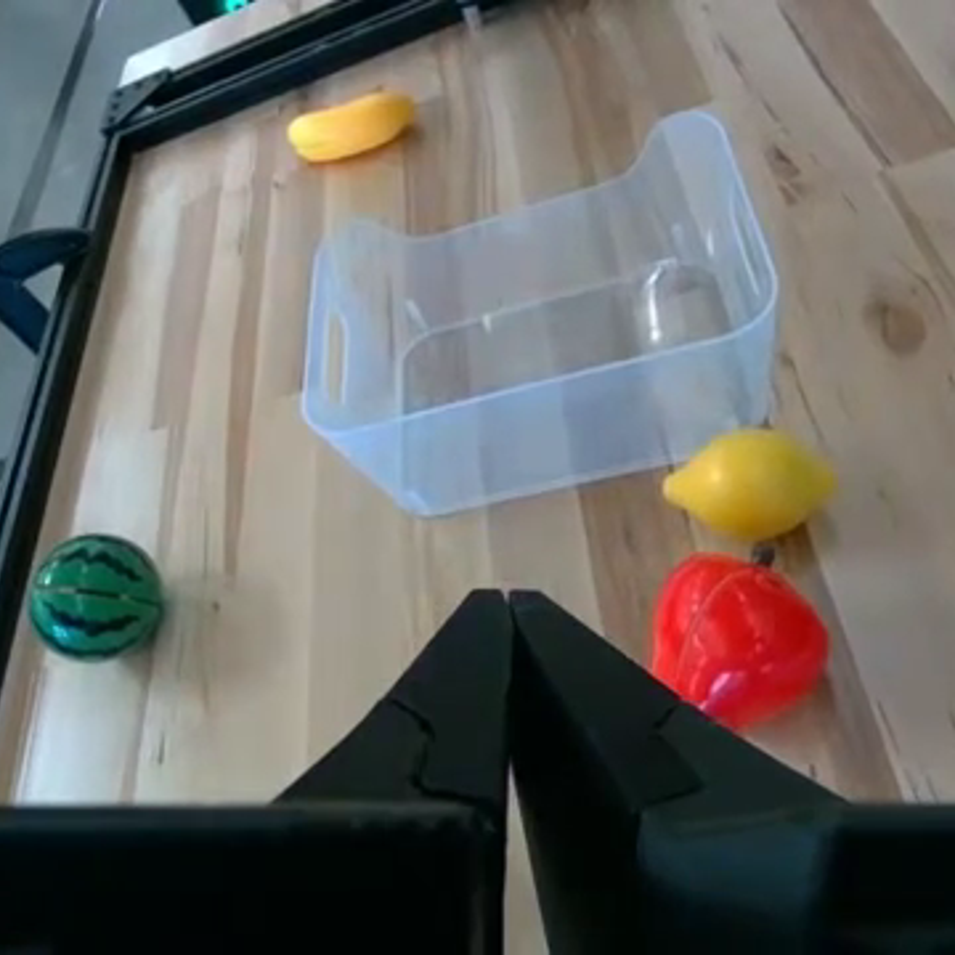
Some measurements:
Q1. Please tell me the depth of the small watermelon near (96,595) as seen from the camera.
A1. ~0.401 m

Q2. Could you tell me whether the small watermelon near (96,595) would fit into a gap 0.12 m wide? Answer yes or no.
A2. Yes

